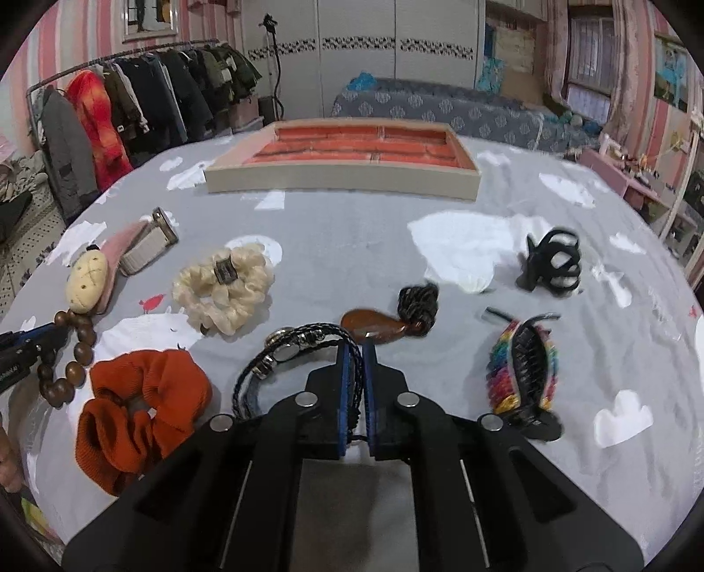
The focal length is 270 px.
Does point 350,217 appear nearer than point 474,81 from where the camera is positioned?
Yes

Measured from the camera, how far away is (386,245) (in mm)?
219

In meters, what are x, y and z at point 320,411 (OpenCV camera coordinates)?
(-0.009, 0.038, 0.072)

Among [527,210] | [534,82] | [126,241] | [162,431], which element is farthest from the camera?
[534,82]

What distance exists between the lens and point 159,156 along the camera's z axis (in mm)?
487

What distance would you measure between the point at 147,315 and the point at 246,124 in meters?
3.05

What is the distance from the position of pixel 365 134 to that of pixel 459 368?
0.44 meters

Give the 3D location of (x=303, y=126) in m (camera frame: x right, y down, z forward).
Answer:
(-0.091, -0.290, 0.452)

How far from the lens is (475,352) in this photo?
143mm

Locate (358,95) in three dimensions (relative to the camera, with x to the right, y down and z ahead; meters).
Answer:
(0.041, -1.026, 1.265)

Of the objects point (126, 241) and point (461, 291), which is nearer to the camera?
point (461, 291)

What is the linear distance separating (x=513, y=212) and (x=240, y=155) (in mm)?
386

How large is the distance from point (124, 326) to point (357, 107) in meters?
1.55

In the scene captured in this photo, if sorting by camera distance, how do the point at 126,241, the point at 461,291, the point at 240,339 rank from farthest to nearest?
1. the point at 126,241
2. the point at 461,291
3. the point at 240,339

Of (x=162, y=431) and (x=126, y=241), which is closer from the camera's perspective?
(x=162, y=431)

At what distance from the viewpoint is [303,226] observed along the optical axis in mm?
242

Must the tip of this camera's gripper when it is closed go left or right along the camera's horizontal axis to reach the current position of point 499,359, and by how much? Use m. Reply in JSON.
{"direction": "right", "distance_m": 0.079}

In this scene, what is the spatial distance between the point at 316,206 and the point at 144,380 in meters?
0.22

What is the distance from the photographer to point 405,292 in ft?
0.55

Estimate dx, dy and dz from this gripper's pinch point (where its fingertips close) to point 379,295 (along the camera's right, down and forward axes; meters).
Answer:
(0.017, -0.026, 0.051)

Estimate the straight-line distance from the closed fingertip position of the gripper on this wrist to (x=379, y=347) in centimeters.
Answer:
2.6

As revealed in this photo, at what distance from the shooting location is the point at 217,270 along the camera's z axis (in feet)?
0.59

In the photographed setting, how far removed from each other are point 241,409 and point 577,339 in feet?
0.71

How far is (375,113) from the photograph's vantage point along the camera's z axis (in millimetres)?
1329

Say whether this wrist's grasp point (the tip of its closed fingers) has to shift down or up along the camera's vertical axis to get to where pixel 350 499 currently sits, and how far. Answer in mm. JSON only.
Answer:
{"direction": "down", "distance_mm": 60}

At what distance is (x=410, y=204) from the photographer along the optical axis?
26.4 cm

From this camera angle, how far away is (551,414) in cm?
9.2
